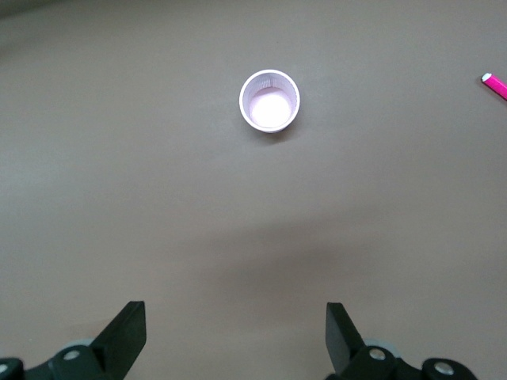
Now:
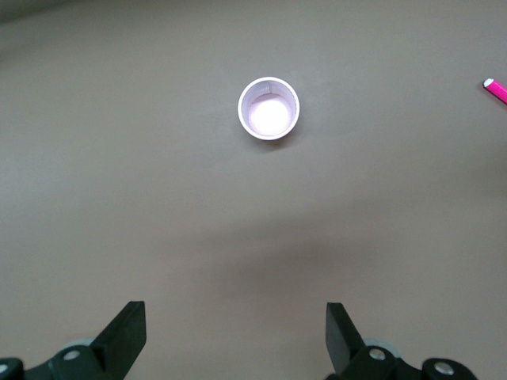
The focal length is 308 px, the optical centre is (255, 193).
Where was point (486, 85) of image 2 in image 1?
[484, 79]
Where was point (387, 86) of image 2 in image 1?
[387, 80]
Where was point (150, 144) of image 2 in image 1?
[152, 137]
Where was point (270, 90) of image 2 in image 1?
[271, 84]
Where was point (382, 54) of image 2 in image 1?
[381, 48]
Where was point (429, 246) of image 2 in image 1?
[427, 239]
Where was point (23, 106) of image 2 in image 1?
[26, 98]
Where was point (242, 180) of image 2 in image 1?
[243, 173]
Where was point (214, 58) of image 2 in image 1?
[216, 51]
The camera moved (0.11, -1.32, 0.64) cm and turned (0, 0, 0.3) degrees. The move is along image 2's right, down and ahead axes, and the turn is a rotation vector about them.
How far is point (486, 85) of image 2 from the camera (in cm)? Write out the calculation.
Match in image 1: (484, 79)
Lens distortion: small
Without the rotation = (484, 79) rotated by (0, 0, -0.3) degrees = (483, 78)
Disparity in y = 78 - 85 = -7 px, too small to triangulate
Depth ≈ 50.2 cm
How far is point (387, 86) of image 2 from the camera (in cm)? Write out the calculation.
Match in image 1: (387, 80)
Lens distortion: small
Without the rotation = (387, 80) rotated by (0, 0, -0.3) degrees = (386, 79)
Disparity in y = 79 - 86 = -7 px, too small to triangulate
Depth ≈ 51.6 cm
